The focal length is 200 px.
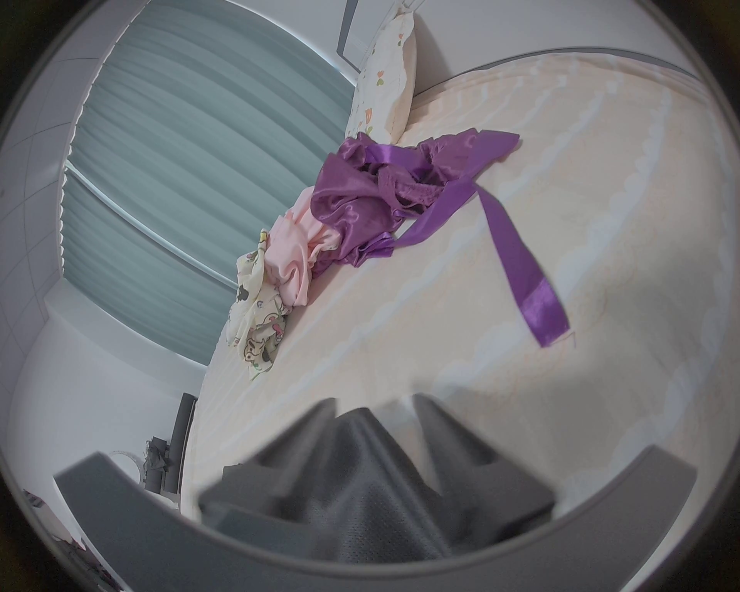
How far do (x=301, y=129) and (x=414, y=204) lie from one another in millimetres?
1424

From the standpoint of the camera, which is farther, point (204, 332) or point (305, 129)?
point (204, 332)

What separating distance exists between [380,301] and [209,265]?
74.24 inches

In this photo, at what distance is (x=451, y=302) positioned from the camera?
0.123 m

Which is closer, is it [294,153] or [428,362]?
[428,362]

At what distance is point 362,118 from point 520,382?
0.725 meters

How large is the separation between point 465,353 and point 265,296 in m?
0.257

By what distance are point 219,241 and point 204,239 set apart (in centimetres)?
13.1

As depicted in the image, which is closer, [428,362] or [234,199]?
[428,362]

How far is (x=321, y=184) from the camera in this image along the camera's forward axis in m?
0.191

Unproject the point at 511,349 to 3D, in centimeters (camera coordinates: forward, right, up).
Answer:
(8.3, 6.9, -2.6)

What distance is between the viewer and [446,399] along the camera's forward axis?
0.312ft

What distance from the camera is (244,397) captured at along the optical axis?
0.320 metres

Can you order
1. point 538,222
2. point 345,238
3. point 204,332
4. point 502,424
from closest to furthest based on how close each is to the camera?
point 502,424
point 538,222
point 345,238
point 204,332

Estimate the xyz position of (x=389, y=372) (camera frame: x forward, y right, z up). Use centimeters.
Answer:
(13.1, 1.4, -5.2)

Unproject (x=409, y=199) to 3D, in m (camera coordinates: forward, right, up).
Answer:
(0.167, 0.036, 0.088)

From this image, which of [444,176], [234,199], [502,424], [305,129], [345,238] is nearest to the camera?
[502,424]

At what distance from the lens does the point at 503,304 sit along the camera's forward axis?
9.7 cm

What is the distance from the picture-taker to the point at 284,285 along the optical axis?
27.5cm

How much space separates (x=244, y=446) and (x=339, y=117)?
1656mm

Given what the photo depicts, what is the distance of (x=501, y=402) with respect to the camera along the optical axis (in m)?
0.075

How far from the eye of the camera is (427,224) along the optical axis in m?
0.164

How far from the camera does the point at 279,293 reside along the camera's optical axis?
282 mm
